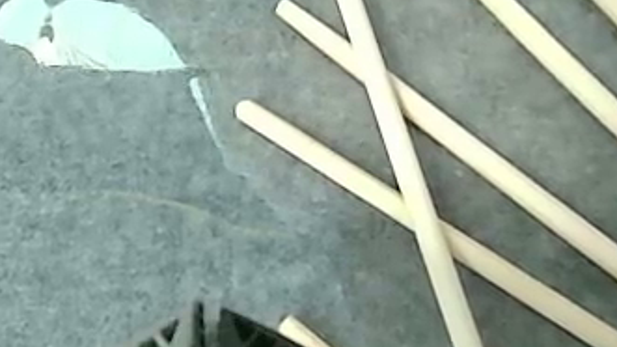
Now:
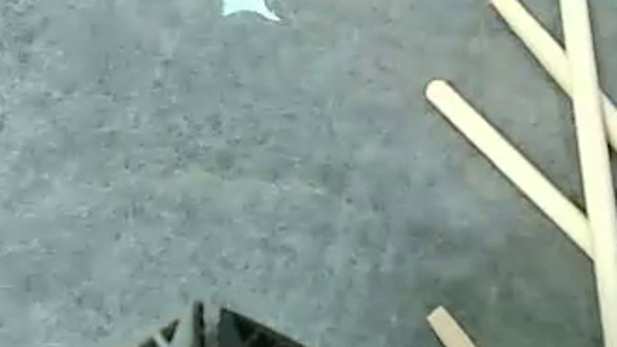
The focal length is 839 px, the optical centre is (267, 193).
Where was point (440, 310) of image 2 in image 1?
[290, 319]
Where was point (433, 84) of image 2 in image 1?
[240, 105]
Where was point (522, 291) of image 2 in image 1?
[365, 282]
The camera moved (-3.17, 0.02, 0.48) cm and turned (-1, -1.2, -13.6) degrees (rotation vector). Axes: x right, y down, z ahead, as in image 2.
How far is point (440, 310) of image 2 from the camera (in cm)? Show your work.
In image 1: (290, 319)
Lens distortion: small
Without the rotation = (290, 319) rotated by (1, 1.2, 13.6) degrees = (279, 308)
Disparity in x = 279 - 440 = -161 px
Pixels from centre = 279 - 267 = 12 px
Depth = (focal length * move right - pixels from centre * move ahead) / disparity = (839 * (-3.17) - 12 * 0.48) / (-161) = (-2659.63 - 5.76) / (-161) = -2665.39 / (-161) = 16.6 cm
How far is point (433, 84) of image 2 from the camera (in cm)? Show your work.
In image 1: (240, 105)
Lens distortion: small
Without the rotation = (240, 105) rotated by (1, 1.2, 13.6) degrees = (281, 89)
Disparity in x = 281 - 433 = -152 px
Pixels from centre = 281 - 267 = 14 px
Depth = (focal length * move right - pixels from centre * move ahead) / disparity = (839 * (-3.17) - 14 * 0.48) / (-152) = (-2659.63 - 6.72) / (-152) = -2666.35 / (-152) = 17.5 cm
